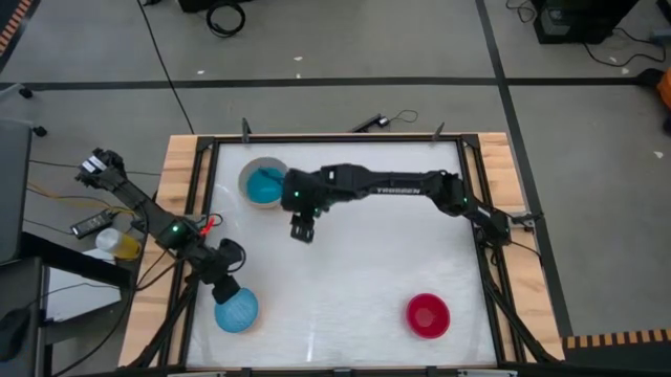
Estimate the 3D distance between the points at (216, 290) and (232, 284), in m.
0.04
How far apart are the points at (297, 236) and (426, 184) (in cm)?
31.6
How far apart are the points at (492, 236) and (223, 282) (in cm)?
70.8
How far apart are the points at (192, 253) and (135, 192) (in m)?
0.18
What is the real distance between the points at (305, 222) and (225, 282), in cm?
23.5
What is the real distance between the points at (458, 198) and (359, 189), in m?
0.23
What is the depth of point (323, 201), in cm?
76.5
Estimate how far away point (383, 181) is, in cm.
70.5
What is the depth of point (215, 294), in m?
0.77
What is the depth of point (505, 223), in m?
0.92
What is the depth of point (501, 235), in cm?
89.6
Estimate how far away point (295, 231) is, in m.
0.79
